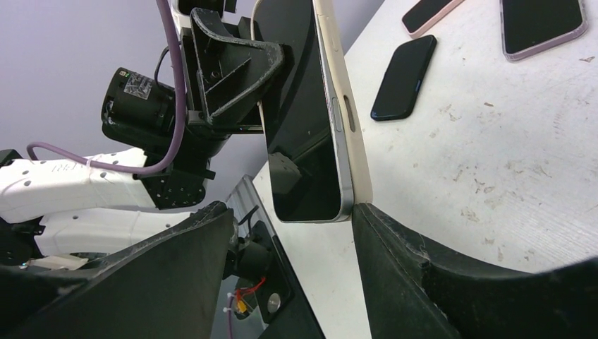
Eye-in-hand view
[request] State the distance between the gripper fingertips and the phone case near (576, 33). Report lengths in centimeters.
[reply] 37.6
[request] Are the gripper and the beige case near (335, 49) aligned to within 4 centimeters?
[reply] no
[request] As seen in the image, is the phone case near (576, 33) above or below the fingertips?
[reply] above
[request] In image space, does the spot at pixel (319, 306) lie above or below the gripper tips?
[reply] below
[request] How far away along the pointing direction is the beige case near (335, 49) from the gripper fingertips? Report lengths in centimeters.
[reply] 6.0
